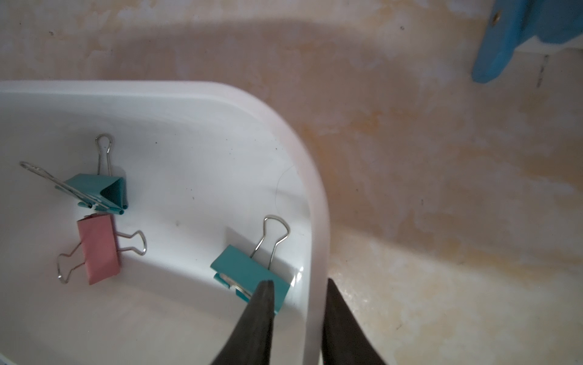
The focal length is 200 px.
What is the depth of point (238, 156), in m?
0.141
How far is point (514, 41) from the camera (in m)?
0.089
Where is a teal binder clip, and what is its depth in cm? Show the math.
Position in the image: (240, 271)
Opposite edges: (238, 296), (289, 227)
Span in pixels = sqrt((289 - 238)^2 + (296 - 227)^2) = 86 px
Real span: about 5.7 cm
Depth = focal length * real span / span in pixels = 200 * 5.7 / 86 = 13.3 cm
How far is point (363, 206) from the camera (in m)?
0.131
